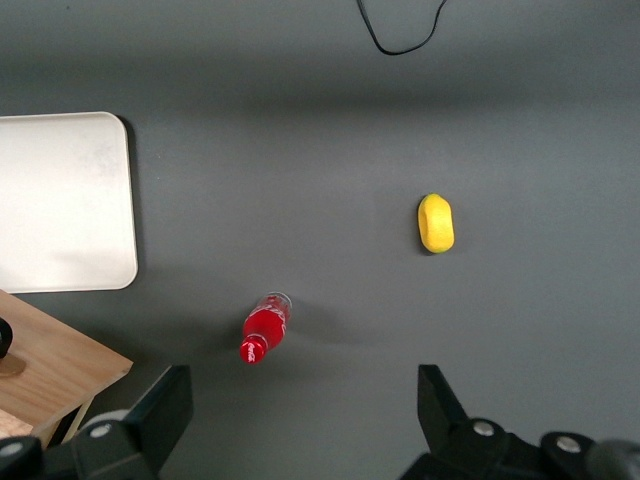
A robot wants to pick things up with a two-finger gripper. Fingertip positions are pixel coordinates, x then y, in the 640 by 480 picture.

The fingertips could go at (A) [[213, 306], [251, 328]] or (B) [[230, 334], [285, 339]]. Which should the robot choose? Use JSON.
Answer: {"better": "B", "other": "finger_hits_object"}

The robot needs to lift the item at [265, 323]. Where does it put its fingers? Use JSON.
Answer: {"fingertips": [[240, 327], [278, 347]]}

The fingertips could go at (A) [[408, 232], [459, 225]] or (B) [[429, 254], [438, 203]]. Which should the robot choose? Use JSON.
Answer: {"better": "A", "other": "finger_hits_object"}

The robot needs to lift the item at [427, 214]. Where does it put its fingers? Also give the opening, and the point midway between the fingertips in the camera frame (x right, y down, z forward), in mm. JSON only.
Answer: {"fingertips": [[407, 217], [458, 229]], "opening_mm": 78, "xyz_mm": [160, -25, 568]}

